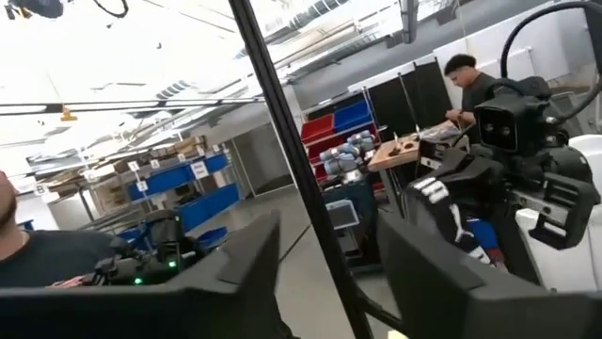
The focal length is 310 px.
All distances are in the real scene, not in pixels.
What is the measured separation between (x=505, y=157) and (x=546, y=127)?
45mm

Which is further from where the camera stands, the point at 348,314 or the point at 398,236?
the point at 348,314

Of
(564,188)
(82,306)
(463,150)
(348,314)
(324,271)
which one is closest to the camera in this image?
(82,306)

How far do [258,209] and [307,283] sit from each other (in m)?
2.75

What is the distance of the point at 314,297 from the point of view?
2799 millimetres

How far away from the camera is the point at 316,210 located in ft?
2.24

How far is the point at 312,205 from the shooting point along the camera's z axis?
0.68 metres

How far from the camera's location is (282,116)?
2.141ft

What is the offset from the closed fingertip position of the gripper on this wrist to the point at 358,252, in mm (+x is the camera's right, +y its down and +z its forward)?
(517, 741, 2739)

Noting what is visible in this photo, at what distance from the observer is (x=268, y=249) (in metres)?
0.08

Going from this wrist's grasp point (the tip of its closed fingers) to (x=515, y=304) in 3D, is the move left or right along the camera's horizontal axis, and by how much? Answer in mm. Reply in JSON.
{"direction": "right", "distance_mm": 23}

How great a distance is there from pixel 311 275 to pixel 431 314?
10.945 ft

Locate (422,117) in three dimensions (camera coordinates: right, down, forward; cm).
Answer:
(149.4, -67.5, 377.0)

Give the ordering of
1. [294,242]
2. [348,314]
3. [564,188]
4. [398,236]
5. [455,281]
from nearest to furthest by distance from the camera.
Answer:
[455,281] → [398,236] → [564,188] → [348,314] → [294,242]

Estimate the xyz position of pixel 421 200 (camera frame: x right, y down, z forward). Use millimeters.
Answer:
(112, 27, 285)

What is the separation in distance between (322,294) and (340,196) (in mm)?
945

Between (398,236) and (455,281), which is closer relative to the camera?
(455,281)

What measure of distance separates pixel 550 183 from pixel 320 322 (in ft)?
8.04

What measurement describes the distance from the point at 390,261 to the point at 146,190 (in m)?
3.72

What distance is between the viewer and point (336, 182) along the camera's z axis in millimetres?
2672

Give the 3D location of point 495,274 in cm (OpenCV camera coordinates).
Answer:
(4.1, 2.2, 6.4)

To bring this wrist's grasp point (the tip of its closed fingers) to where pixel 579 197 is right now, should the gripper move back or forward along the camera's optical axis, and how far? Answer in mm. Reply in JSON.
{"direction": "forward", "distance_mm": 126}

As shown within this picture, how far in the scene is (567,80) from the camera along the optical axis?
12.432ft

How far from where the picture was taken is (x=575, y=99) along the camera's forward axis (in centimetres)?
368.3

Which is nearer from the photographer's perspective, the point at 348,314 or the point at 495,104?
the point at 495,104

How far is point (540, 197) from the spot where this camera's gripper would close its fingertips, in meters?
0.25

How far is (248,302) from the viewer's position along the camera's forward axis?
6.5 cm
